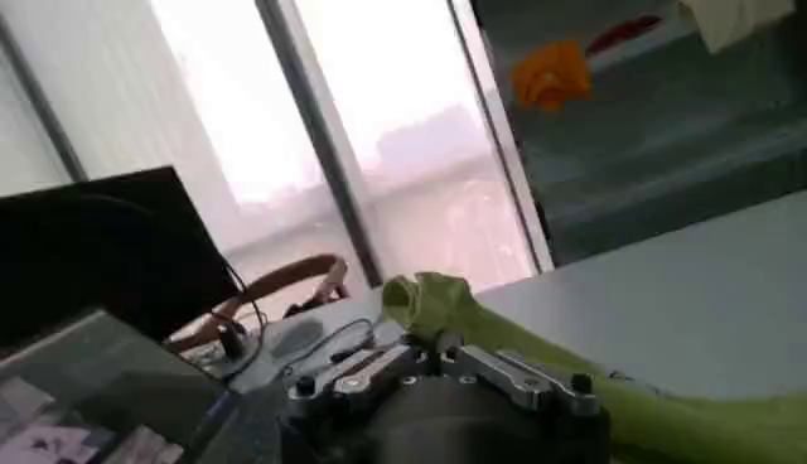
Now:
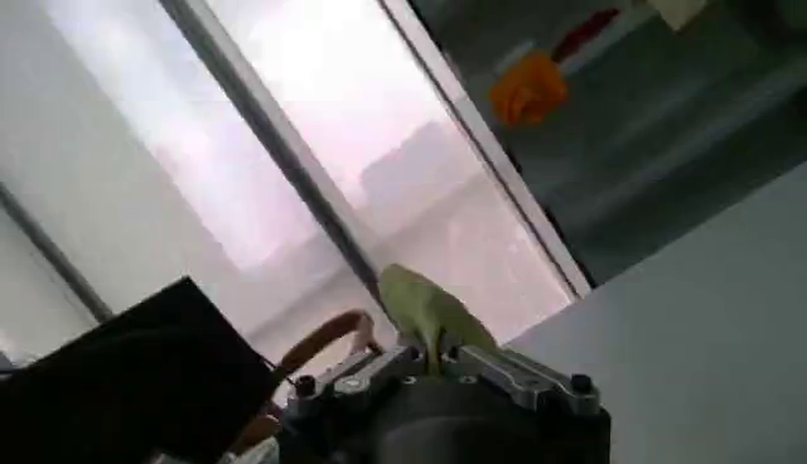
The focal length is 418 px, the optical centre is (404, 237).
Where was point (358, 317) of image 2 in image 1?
[334, 262]
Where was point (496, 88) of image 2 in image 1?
[520, 65]
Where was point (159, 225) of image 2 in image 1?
[163, 124]
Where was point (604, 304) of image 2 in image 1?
[554, 281]
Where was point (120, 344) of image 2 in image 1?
[90, 209]
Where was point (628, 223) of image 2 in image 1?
[614, 236]
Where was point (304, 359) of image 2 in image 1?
[273, 288]
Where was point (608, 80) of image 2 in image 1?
[635, 90]
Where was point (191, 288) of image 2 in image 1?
[171, 176]
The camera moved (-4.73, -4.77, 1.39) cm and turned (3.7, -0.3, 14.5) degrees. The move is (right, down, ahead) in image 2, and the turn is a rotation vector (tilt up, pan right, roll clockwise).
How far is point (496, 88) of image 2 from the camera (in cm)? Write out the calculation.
In image 1: (520, 65)
Lens distortion: small
Without the rotation = (520, 65) rotated by (-3.7, 0.3, -14.5) degrees = (477, 72)
Disparity in x = 477 - 496 = -19 px
Pixels from centre = 477 - 404 = 73 px
Depth = (focal length × move right - pixels from centre × move ahead) / disparity = (418 × (-4.73) - 73 × 1.39) / (-19) = (-1977.14 - 101.47) / (-19) = -2078.61 / (-19) = 109.4 cm
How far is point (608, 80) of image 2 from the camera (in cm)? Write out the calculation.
In image 1: (635, 90)
Lens distortion: small
Without the rotation = (635, 90) rotated by (-3.7, 0.3, -14.5) degrees = (592, 67)
Disparity in x = 592 - 608 = -16 px
Pixels from centre = 592 - 404 = 188 px
Depth = (focal length × move right - pixels from centre × move ahead) / disparity = (418 × (-4.73) - 188 × 1.39) / (-16) = (-1977.14 - 261.32) / (-16) = -2238.46 / (-16) = 139.9 cm
